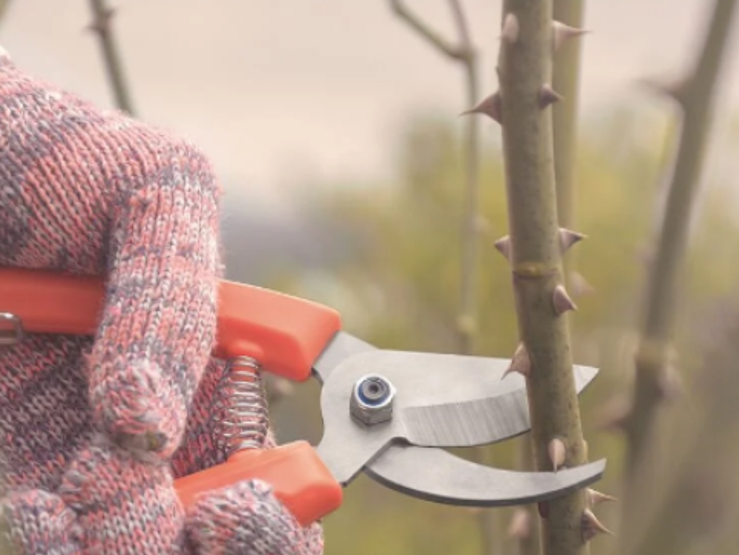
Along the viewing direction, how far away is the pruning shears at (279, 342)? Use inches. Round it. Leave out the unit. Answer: 20
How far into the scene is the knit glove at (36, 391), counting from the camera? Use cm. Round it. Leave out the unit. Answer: 51
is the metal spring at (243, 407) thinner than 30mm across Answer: Yep.
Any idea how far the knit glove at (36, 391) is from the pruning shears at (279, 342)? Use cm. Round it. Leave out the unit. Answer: 7
